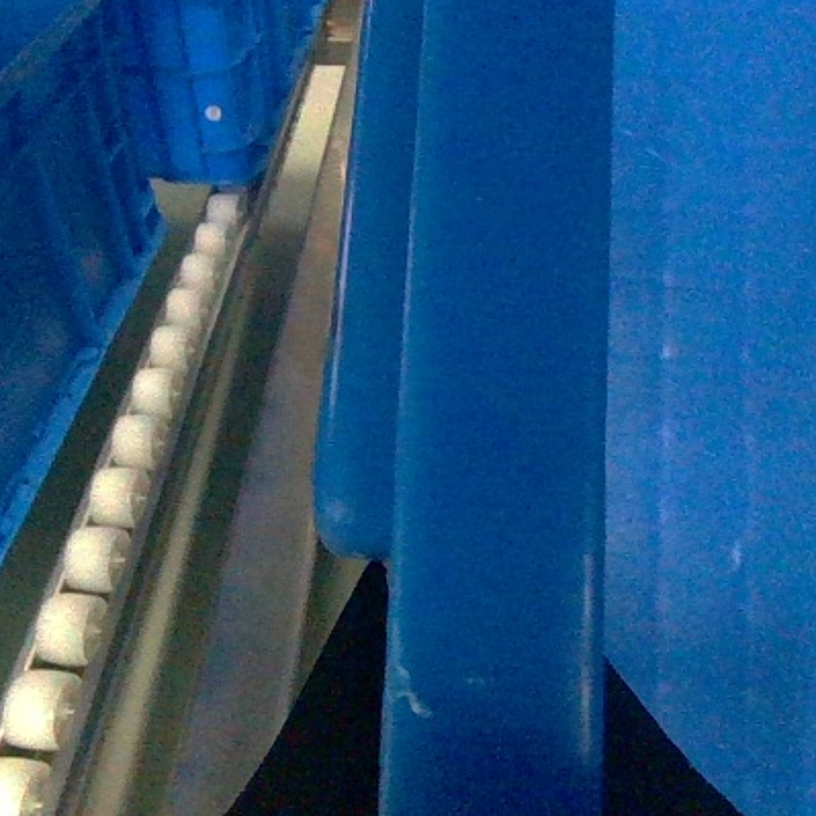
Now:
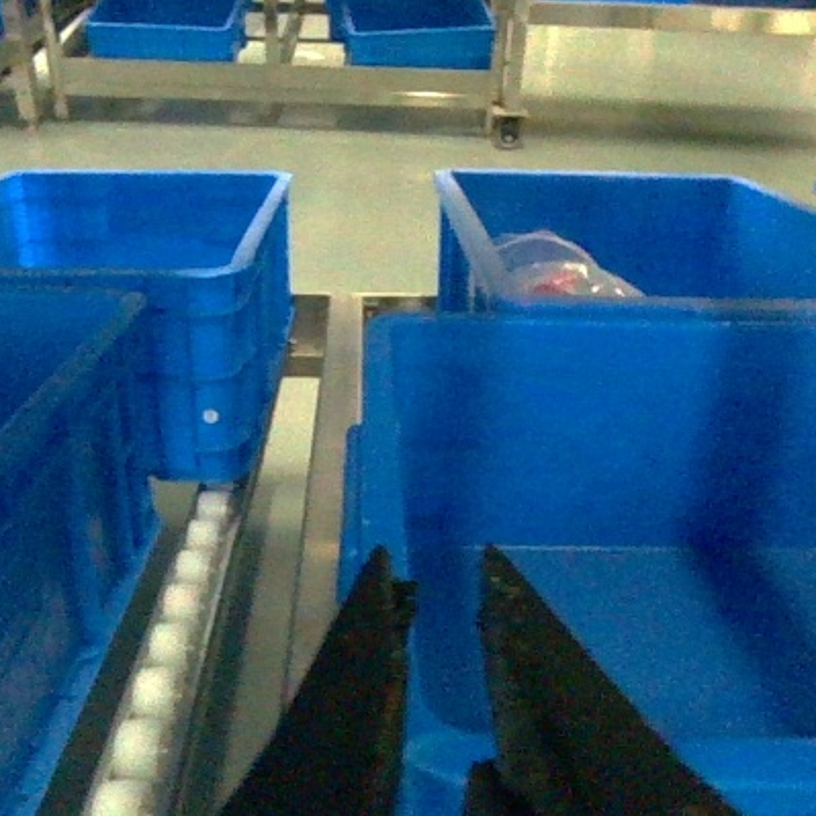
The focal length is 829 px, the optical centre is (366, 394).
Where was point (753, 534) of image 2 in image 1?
hidden
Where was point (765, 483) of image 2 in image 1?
hidden
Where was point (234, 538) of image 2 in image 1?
[242, 243]
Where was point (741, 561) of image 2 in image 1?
hidden
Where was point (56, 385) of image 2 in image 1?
[8, 80]
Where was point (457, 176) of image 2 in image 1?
out of view
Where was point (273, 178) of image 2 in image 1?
out of view
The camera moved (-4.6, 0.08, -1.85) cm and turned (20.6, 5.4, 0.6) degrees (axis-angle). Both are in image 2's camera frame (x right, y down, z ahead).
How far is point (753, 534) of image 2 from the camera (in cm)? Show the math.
Same point in image 1: hidden, so can't triangulate
Depth by eye ≈ 53.9 cm
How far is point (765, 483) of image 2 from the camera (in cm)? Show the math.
Same point in image 1: hidden, so can't triangulate
Depth by eye ≈ 52.4 cm
